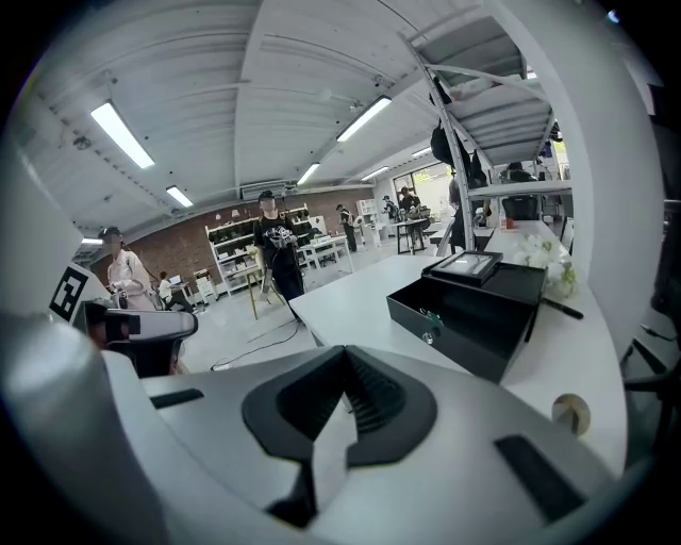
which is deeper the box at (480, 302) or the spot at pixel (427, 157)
the spot at pixel (427, 157)
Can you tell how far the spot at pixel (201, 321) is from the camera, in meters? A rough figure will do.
approximately 2.47 meters
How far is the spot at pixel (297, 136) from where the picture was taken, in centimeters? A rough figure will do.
approximately 249 centimeters
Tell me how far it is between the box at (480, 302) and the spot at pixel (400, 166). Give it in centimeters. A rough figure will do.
approximately 552 centimeters
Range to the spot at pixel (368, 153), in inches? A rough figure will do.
approximately 153 inches
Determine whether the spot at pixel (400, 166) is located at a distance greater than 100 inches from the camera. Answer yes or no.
yes
